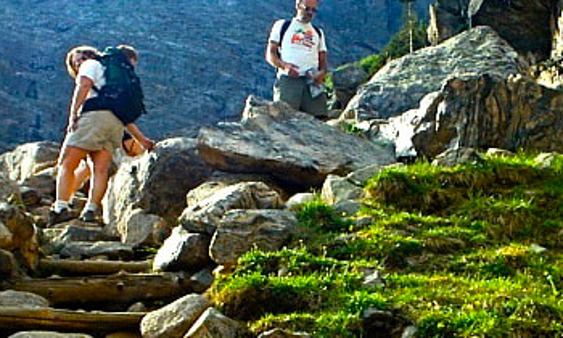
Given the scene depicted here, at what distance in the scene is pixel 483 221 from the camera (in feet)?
30.5

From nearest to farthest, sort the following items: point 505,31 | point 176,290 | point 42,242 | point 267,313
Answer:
1. point 267,313
2. point 176,290
3. point 42,242
4. point 505,31

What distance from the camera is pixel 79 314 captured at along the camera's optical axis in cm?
784

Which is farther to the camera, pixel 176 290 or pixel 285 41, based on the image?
pixel 285 41

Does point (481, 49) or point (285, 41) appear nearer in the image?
point (285, 41)

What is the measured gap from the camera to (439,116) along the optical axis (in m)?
12.2

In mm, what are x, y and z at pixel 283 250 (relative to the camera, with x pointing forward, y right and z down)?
(8480, 23, 814)

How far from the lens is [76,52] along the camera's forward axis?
1402 centimetres

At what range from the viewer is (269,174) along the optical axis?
12.3 meters

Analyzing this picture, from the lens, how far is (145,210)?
40.0 feet

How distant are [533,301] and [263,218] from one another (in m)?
3.26

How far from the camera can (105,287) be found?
8967 millimetres

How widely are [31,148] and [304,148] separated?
1076cm

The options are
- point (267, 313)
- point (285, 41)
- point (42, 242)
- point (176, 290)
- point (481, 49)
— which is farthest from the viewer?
point (481, 49)

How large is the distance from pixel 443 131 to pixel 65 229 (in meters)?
5.65

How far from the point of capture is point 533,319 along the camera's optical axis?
6.48 meters

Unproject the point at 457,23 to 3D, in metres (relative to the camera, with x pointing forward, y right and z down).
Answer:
(69.96, 14.67, -12.14)

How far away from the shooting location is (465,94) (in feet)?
39.7

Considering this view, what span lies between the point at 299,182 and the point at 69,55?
4713 millimetres

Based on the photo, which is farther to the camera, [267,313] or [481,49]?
[481,49]

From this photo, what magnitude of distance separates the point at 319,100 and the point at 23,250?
6708 mm

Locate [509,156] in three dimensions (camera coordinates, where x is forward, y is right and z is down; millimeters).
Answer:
(10726, 2884, -156)

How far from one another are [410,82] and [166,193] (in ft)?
29.2
